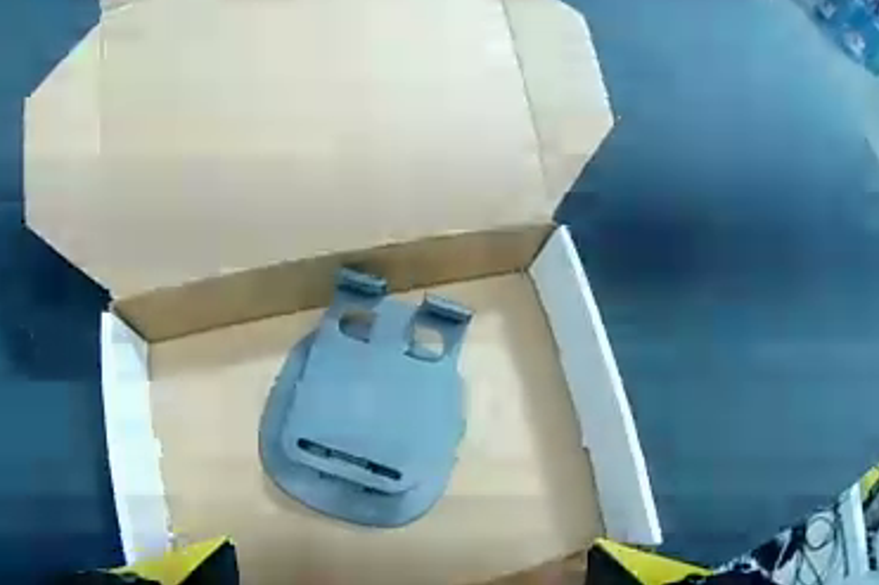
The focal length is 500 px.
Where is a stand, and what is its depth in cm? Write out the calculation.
Pixel: (363, 429)
Edges: (333, 518), (400, 300)
Size in pixels = sqrt((400 - 333)**2 + (518 - 300)**2) = 228 px
Real size ~ 9.3 cm
Distance from the camera = focal length * real size / size in pixels = 500 * 9.3 / 228 = 20.4 cm
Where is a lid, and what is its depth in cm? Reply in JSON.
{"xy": [318, 100], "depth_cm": 18.8}
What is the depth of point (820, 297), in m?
0.258
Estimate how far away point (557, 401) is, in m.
0.218
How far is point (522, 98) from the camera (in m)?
0.192
